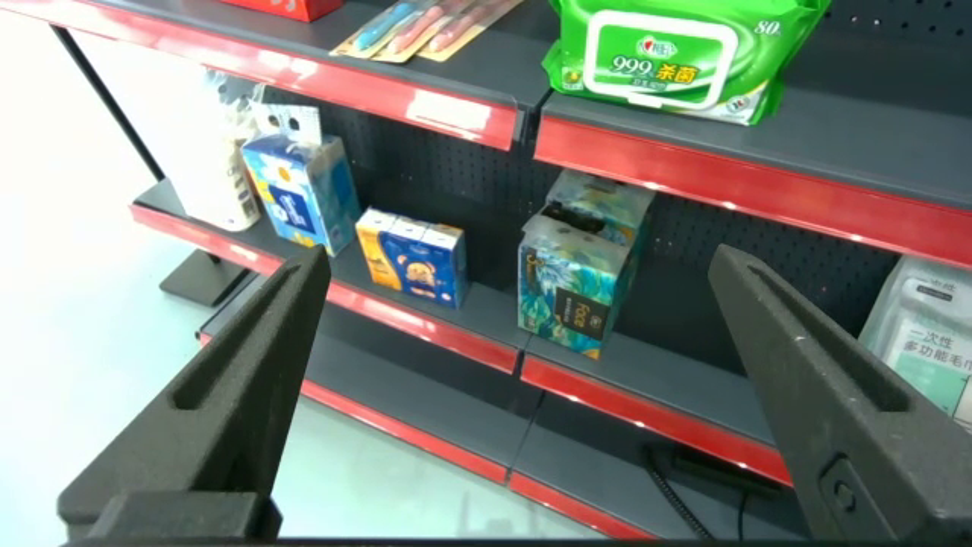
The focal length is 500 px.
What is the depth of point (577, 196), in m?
0.667
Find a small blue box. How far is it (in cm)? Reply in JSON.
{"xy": [298, 172], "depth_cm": 74.4}
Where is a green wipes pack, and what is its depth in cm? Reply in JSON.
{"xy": [676, 55], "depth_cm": 39.2}
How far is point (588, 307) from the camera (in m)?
0.649
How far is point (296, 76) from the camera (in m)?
0.536
